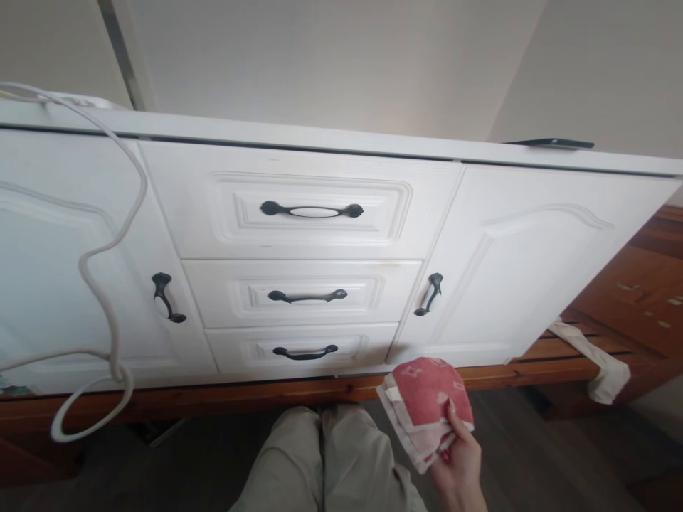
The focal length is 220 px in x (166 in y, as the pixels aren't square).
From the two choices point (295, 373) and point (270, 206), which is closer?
point (270, 206)

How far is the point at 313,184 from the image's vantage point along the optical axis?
0.285m

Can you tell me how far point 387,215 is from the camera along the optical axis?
33.3cm

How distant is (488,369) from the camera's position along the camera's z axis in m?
0.714

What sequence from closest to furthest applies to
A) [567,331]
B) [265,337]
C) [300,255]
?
[300,255] < [265,337] < [567,331]

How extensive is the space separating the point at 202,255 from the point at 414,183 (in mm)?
337

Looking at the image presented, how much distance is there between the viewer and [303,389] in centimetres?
58.2

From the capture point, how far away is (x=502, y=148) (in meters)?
0.285

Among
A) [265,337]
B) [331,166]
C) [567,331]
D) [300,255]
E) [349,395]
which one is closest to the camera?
[331,166]

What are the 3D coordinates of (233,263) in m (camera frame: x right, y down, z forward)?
(-0.173, 0.015, 0.346)

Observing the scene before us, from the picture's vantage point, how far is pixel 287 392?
1.908 feet

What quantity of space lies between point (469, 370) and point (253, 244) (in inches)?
32.35

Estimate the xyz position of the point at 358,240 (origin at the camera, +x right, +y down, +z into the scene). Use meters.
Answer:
(0.026, -0.034, 0.350)

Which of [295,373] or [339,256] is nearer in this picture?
[339,256]

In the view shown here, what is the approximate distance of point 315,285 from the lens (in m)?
0.400

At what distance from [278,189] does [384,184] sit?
14.3 cm

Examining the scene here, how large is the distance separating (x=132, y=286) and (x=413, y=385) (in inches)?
19.88

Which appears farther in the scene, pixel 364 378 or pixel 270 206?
pixel 364 378

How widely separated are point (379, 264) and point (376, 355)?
0.357 meters

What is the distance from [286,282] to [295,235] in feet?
0.397

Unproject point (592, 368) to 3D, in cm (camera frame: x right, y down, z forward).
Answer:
(83.8, 50.1, 78.2)

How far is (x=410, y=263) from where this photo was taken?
0.398 meters

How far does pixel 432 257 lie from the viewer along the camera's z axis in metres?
0.396
